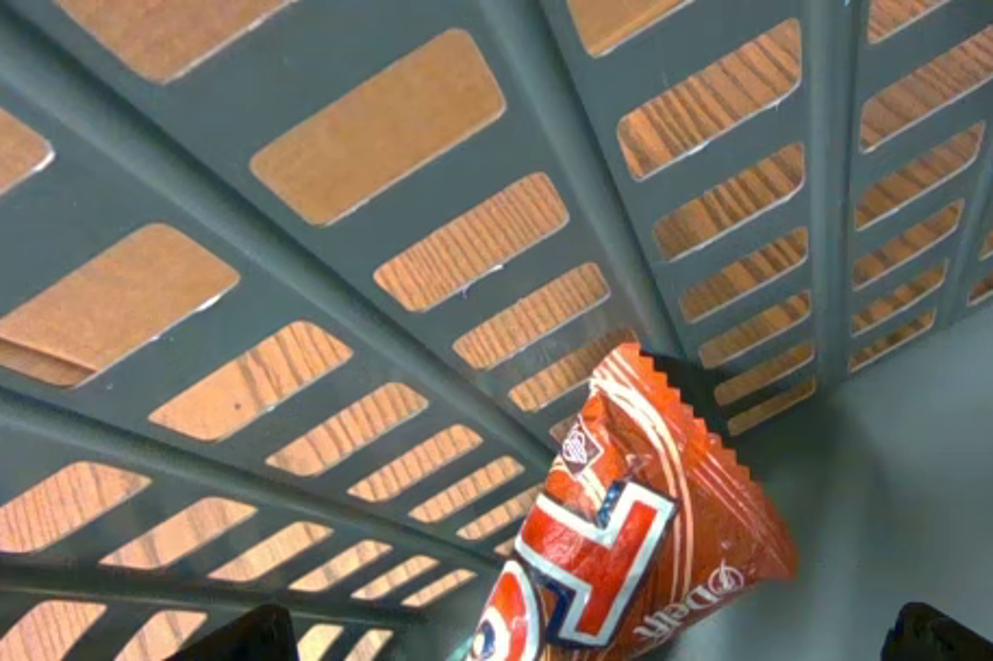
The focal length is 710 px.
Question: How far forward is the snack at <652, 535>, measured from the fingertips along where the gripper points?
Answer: 3.2 centimetres.

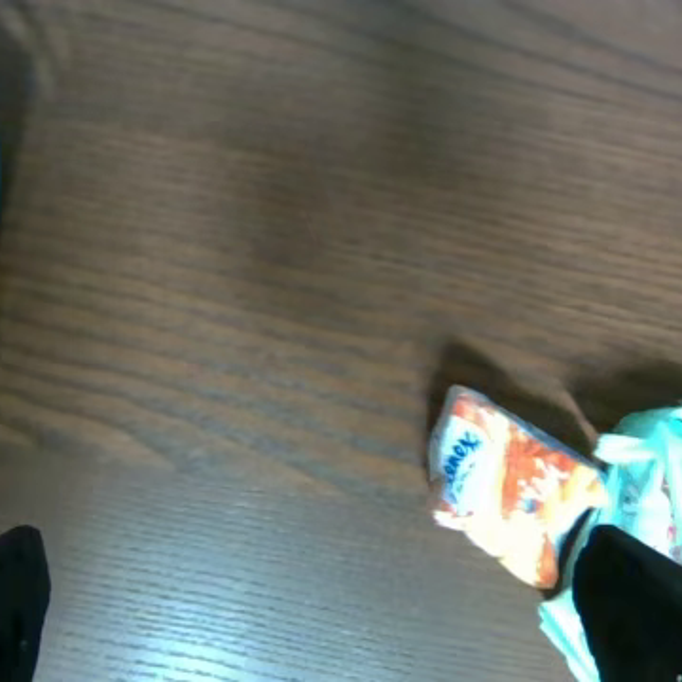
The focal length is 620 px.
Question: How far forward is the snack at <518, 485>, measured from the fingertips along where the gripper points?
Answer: 10.4 centimetres.

